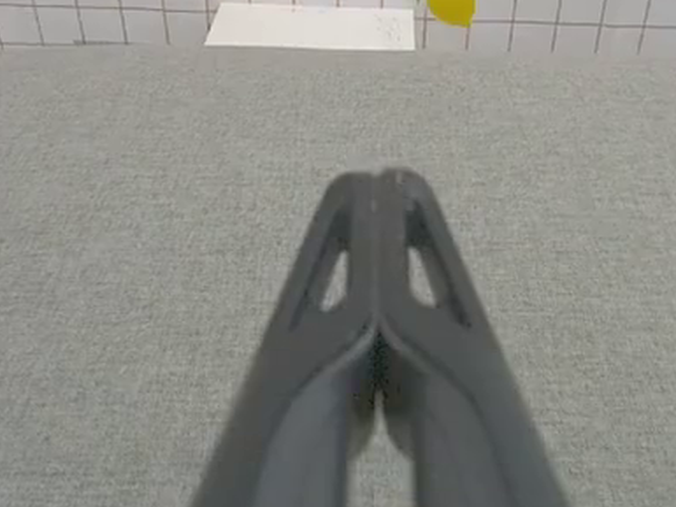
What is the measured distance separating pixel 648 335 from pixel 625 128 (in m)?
0.125

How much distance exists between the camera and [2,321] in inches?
11.60

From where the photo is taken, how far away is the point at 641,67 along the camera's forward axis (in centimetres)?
41.0

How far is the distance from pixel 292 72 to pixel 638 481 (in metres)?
0.249

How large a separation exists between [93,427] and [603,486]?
0.144 meters

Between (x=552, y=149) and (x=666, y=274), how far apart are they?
8.1 centimetres

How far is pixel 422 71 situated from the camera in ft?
1.345

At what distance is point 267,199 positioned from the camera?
1.102 feet

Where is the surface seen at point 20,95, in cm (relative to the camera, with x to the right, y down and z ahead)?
(-15.1, -7.5, 40.4)

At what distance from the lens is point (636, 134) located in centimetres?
36.6

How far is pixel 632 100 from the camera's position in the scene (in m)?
0.386

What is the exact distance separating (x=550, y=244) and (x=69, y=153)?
0.201 metres

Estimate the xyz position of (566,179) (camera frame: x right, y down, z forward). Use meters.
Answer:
(0.090, -0.030, 0.341)

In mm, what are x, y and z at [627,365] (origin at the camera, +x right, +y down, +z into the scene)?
(88, 34, 269)

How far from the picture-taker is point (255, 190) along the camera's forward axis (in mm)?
340

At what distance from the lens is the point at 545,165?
0.349 metres

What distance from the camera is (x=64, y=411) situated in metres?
0.266

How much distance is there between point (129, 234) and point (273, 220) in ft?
0.177
